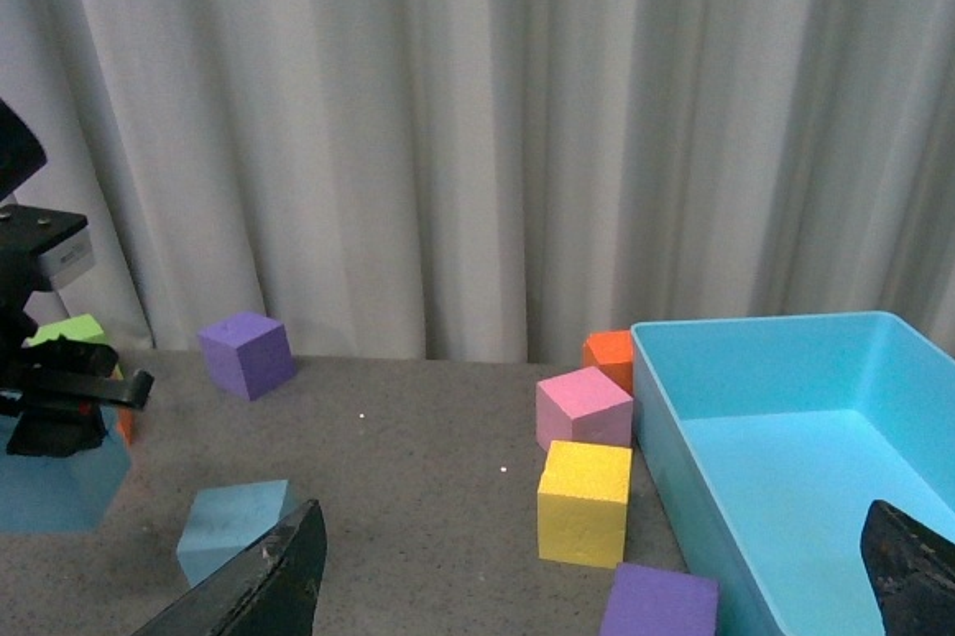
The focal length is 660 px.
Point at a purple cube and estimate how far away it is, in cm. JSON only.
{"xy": [247, 350], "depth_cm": 62.2}
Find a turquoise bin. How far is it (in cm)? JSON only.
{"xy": [779, 421], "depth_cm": 60.4}
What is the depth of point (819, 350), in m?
0.59
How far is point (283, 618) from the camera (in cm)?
8.4
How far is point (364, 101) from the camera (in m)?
0.57
